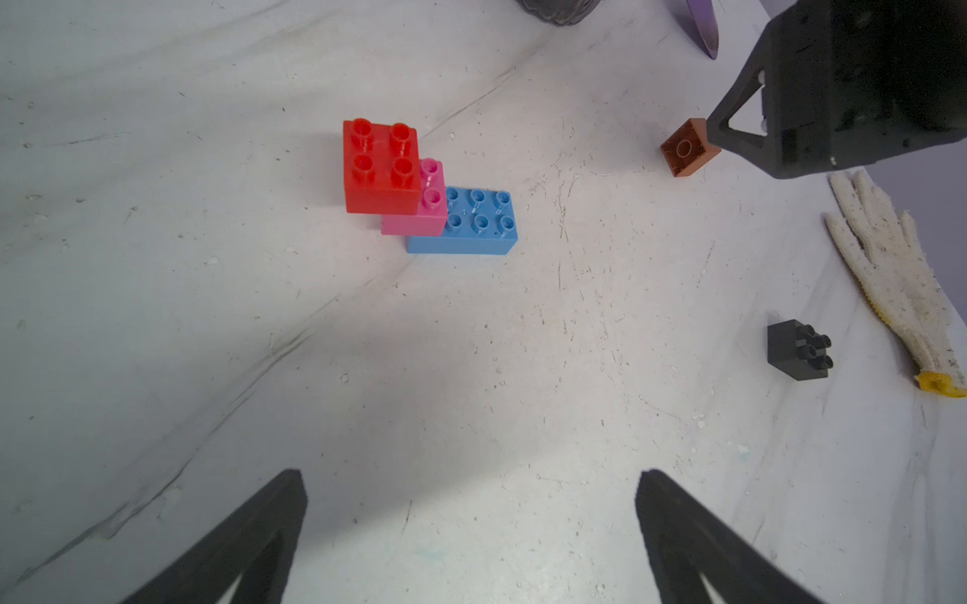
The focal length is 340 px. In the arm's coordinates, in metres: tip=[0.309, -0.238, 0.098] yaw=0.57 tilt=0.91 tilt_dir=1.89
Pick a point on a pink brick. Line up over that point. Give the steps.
Pink brick: pixel (424, 225)
Where the gripper would land: (427, 474)
Gap right in the picture ≈ -0.012 m
Gap up in the picture ≈ 0.109 m
Picture right, in the arm's axes = (cos(yaw), sin(yaw)) = (cos(0.57), sin(0.57)) = (0.842, 0.540)
Picture up, in the arm's axes = (-sin(yaw), cos(yaw)) = (-0.540, 0.842)
Move = gap right × picture right + gap up × picture up = -0.012 × (0.842, 0.540) + 0.109 × (-0.540, 0.842) = (-0.069, 0.085) m
Goal = tip + move = (0.309, -0.238) + (-0.069, 0.085) = (0.240, -0.153) m
Length of the move = √((-0.069)² + 0.085²) = 0.109 m
Already lined up (within 0.02 m)? 0.109 ≥ 0.02, so no
